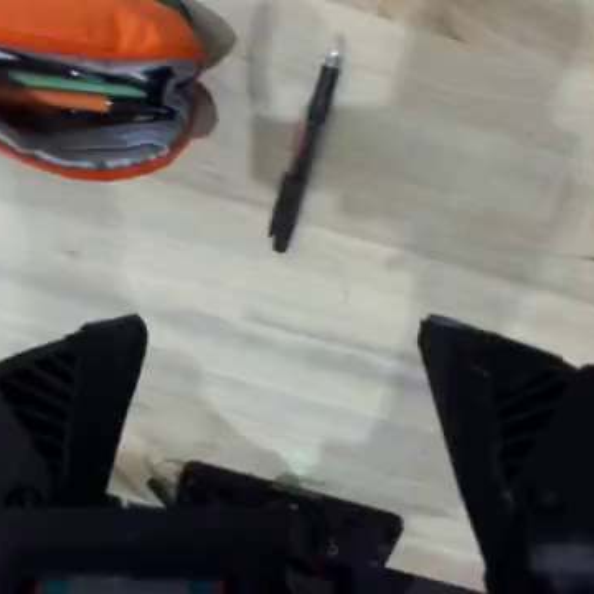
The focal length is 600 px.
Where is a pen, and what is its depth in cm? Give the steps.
Position in the image: (304, 150)
Edges: (274, 249), (339, 43)
Size in the image = √((339 − 274)² + (249 − 43)²) = 216 px
Actual size ≈ 13.9 cm
Depth = focal length × actual size / size in the image = 600 × 13.9 / 216 = 38.6 cm
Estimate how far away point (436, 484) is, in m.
0.518
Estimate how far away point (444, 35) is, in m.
0.353
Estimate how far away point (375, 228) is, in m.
0.414
